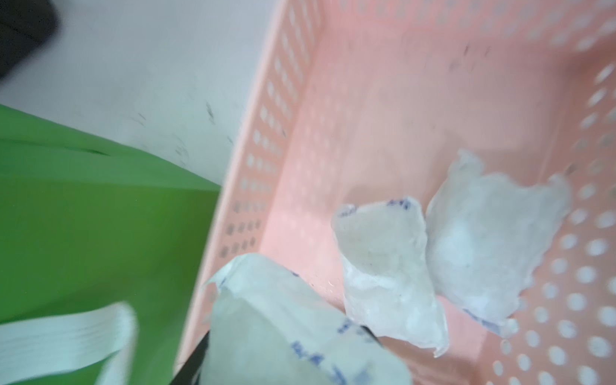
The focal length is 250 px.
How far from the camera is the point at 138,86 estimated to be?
25.9 centimetres

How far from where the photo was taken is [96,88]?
267mm

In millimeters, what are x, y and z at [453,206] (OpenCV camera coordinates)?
(101, 10, 185)

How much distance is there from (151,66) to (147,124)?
5.8 centimetres

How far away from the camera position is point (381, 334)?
0.644 ft

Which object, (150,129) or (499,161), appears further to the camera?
(150,129)

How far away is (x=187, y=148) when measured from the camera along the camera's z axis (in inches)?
9.79

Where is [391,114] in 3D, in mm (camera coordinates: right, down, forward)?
(70, -61, 220)

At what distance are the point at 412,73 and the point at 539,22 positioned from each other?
0.260ft

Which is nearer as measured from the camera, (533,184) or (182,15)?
(533,184)

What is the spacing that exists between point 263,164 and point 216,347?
0.13 meters

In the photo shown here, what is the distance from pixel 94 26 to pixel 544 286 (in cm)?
47.3

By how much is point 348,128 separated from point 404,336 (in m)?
0.16

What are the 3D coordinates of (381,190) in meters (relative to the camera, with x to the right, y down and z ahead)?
(0.061, -0.002, 0.219)

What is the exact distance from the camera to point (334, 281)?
0.728 feet

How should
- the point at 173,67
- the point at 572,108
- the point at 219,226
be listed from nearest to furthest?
1. the point at 219,226
2. the point at 572,108
3. the point at 173,67

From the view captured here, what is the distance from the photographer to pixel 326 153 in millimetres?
227

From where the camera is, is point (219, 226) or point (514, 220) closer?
point (219, 226)

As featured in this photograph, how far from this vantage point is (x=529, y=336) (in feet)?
0.57

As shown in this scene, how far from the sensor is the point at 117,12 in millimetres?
266

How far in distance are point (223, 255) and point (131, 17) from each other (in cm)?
28.0

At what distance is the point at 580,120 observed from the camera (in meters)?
0.19

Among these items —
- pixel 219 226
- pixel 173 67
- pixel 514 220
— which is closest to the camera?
pixel 219 226
